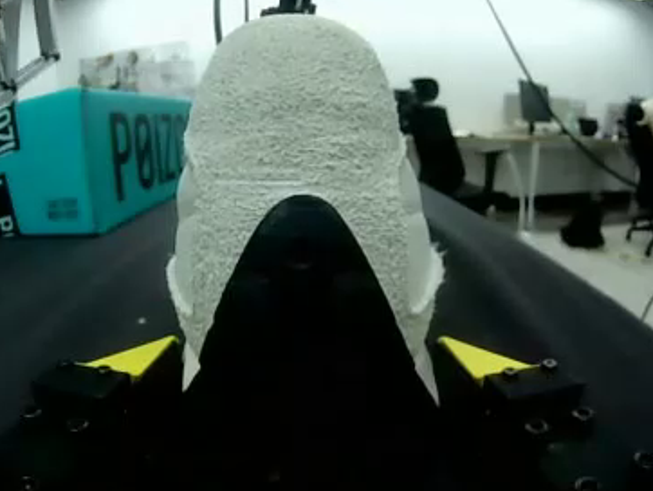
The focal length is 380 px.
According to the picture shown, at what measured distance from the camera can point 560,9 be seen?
109.86 inches

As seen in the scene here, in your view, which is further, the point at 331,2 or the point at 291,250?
the point at 331,2

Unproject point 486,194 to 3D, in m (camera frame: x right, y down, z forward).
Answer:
(0.942, -0.284, 2.093)

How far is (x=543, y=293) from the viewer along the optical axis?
20.1 cm

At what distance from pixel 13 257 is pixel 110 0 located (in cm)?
382.1

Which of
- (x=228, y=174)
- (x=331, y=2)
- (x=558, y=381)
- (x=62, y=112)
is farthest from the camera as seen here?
(x=331, y=2)

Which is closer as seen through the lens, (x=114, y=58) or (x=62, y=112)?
(x=62, y=112)

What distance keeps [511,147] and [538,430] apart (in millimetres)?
3294

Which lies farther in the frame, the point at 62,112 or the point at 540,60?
the point at 540,60

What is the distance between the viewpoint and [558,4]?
277.4 centimetres

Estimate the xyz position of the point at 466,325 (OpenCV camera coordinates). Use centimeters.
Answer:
(6.9, 4.1, 17.7)

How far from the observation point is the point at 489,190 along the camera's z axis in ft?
6.86

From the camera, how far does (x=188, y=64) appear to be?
2.75m

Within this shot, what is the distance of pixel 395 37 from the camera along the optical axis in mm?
2905

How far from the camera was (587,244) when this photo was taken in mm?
2296

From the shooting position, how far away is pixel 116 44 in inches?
111.29

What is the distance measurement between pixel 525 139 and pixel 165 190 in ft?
9.52

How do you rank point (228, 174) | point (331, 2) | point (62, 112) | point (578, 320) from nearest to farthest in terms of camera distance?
point (228, 174)
point (578, 320)
point (62, 112)
point (331, 2)

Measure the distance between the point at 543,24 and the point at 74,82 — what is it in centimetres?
470.5

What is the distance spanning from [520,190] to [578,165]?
1.02 metres

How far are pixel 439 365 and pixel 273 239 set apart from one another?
0.06 meters

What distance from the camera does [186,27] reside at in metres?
2.82

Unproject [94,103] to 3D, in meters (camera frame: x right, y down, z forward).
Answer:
(-0.245, -0.144, 0.328)
